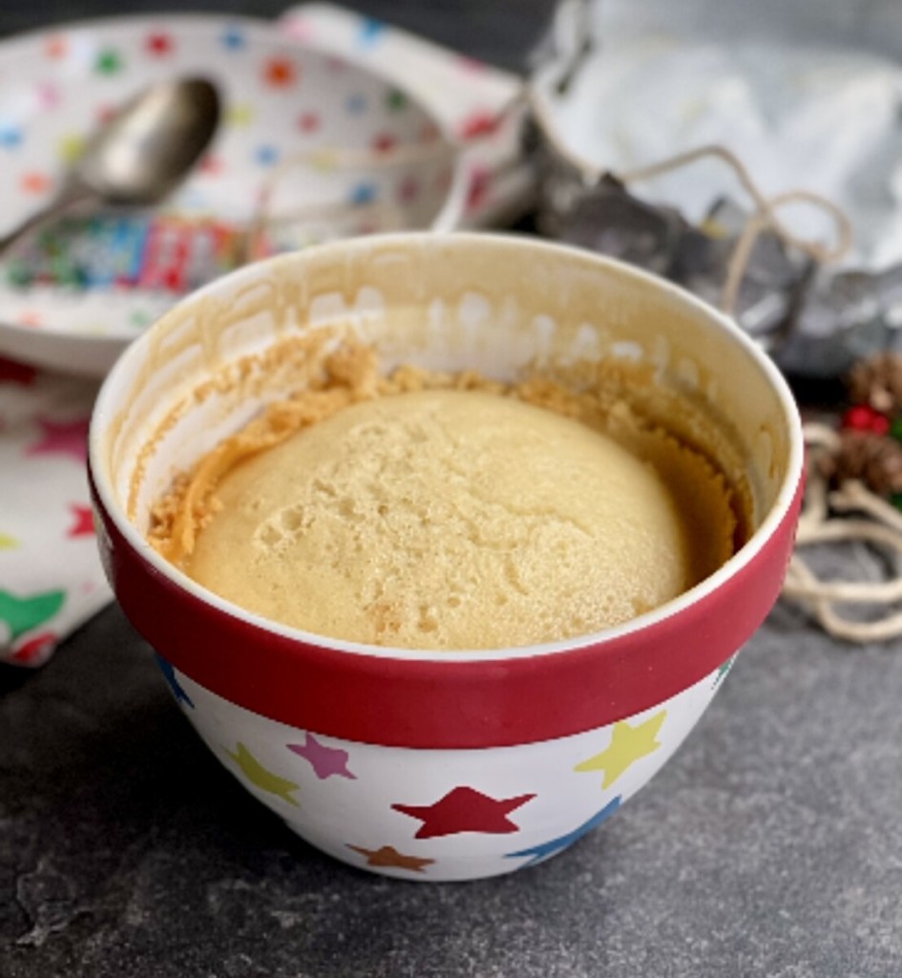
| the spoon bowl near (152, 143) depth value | 68.6 cm |
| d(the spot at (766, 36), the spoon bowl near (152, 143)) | 23.5 cm |
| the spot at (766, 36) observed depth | 70.6 cm |
